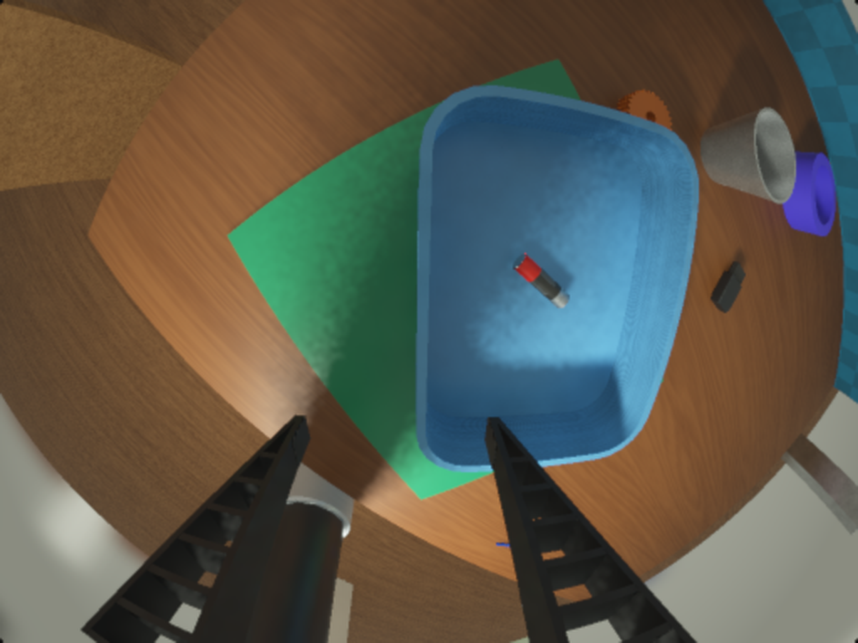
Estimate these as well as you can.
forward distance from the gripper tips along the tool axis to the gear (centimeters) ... 12.1
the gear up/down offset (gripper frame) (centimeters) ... up: 17.7
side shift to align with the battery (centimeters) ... right: 9.8
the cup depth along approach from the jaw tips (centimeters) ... 8.6
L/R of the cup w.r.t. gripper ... right
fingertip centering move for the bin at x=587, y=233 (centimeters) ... right: 14.0 / up: 6.7
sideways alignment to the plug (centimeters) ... right: 32.1
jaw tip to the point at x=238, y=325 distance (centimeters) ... 20.0
